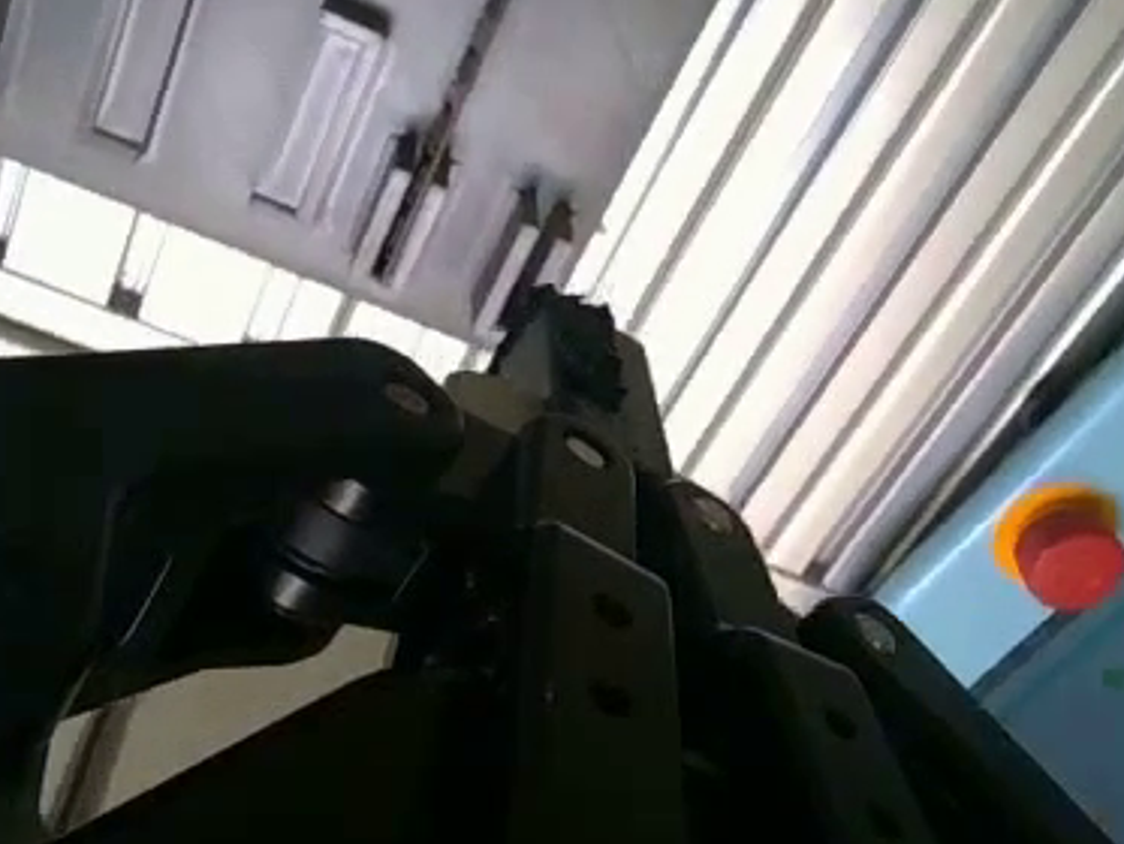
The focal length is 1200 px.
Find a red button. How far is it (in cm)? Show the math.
Pixel: (1068, 556)
Edges: (1040, 517), (1100, 600)
Apparent size = sqrt((1100 - 1040)^2 + (600 - 517)^2) = 102 px
Actual size ≈ 3.0 cm
Distance from the camera = focal length * actual size / apparent size = 1200 * 3.0 / 102 = 35.3 cm
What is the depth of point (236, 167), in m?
0.315
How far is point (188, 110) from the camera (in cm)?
30.8
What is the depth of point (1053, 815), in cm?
9.9
